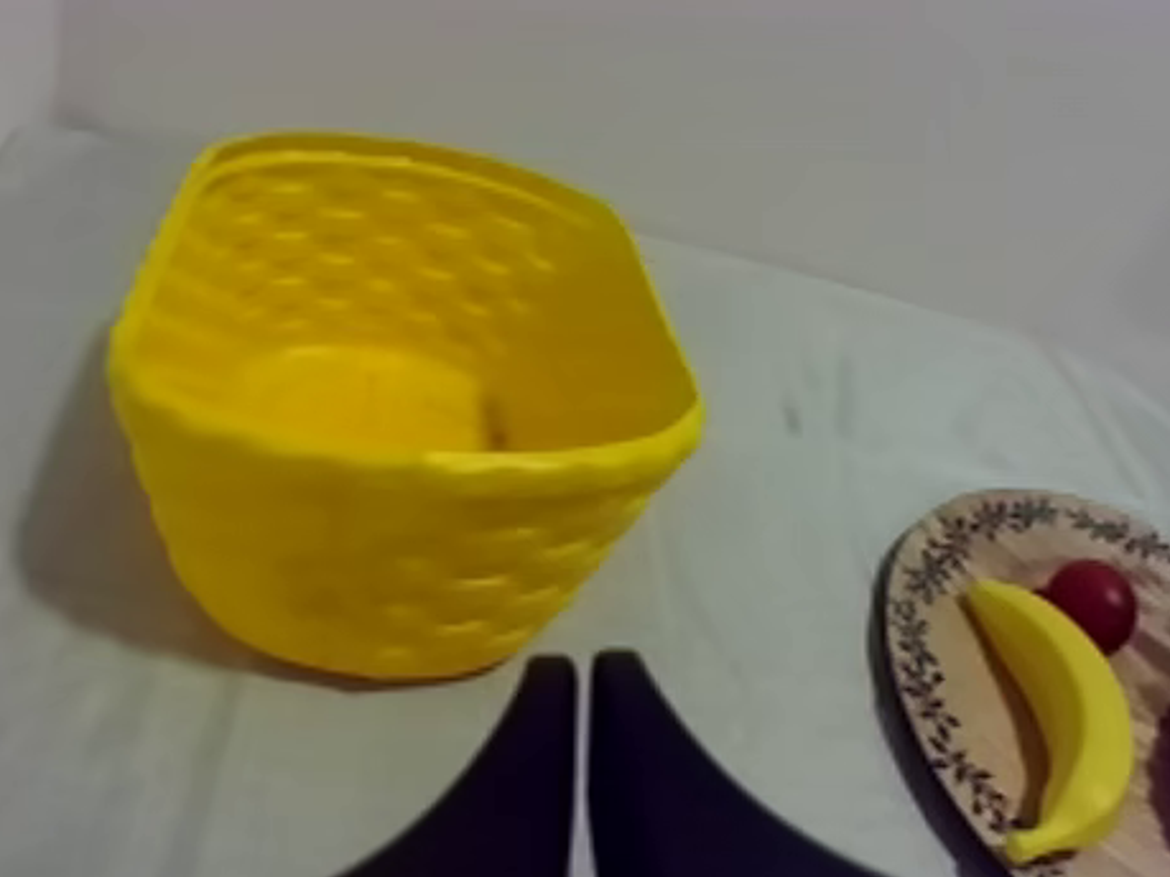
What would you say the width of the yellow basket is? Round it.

Roughly 18 cm.

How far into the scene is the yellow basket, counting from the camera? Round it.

Roughly 47 cm.

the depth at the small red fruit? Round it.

Roughly 41 cm.

